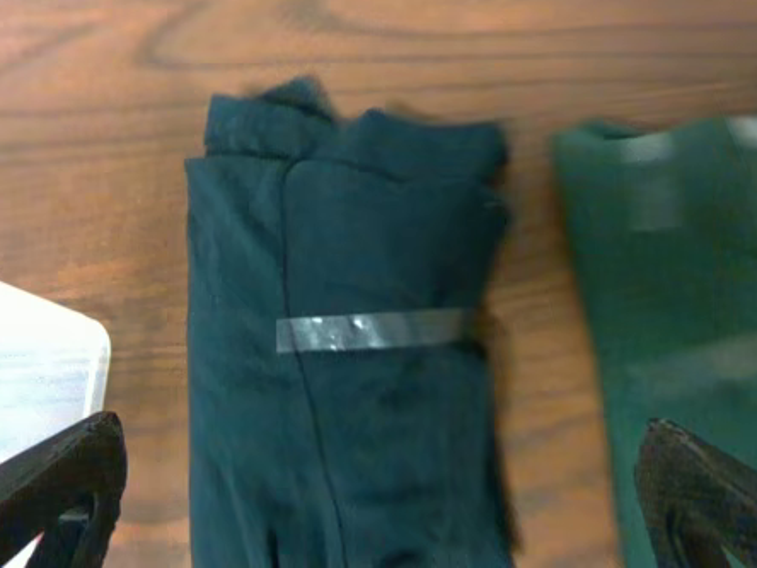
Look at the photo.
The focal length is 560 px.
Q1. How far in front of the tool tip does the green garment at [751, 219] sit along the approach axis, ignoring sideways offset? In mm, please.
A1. 97 millimetres

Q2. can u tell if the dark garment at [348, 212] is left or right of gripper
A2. left

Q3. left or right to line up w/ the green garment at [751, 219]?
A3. right

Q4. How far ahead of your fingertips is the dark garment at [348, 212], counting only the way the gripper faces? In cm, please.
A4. 13.4 centimetres

